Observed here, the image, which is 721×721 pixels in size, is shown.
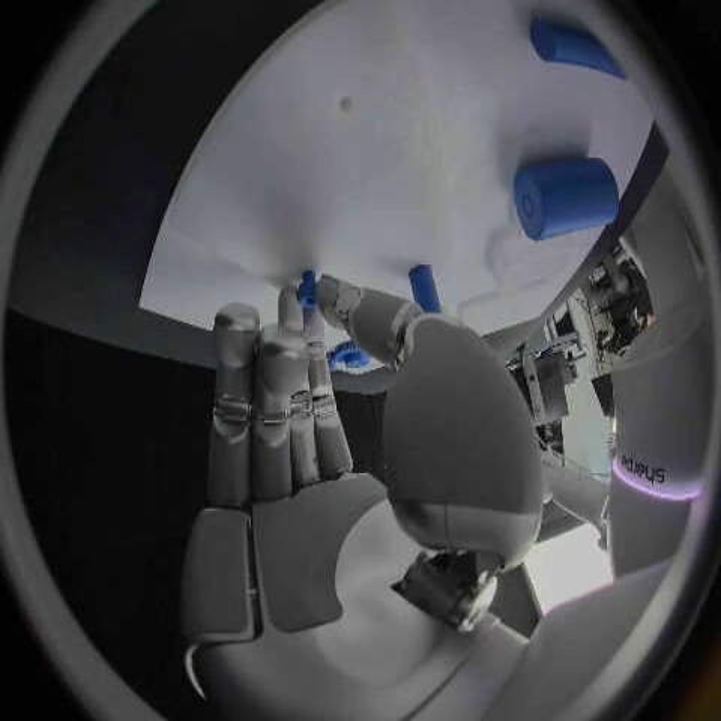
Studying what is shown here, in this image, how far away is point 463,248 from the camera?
12.6 centimetres

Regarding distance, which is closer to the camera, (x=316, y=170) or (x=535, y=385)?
(x=316, y=170)

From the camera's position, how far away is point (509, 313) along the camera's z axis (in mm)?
239

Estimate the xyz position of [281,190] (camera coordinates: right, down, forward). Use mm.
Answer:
(-32, -58, 71)

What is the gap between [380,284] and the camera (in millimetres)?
154

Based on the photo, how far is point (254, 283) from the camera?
12.6 centimetres

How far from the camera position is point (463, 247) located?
0.125 meters

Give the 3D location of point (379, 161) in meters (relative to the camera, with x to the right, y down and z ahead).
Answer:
(0.010, -0.067, 0.069)

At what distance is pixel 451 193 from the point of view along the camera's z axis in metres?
0.086

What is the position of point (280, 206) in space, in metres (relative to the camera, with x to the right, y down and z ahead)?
(-0.035, -0.056, 0.078)

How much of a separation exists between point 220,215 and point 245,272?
4.4 centimetres

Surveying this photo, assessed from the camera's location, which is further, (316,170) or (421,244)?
(421,244)

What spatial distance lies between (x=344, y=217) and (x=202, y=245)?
0.263 feet

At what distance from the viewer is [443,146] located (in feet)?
0.213

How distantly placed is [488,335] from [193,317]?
44.3cm

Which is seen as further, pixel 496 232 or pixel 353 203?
pixel 496 232

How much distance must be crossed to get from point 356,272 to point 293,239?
0.051 meters

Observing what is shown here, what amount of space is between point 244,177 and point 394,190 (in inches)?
2.64

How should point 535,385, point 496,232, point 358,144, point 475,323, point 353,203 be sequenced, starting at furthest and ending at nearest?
point 535,385 > point 475,323 > point 496,232 > point 353,203 > point 358,144

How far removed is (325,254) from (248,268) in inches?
1.94

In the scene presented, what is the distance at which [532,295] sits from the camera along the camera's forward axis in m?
0.194

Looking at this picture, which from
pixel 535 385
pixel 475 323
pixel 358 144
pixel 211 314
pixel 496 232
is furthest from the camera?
pixel 535 385

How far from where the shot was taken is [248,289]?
131 millimetres
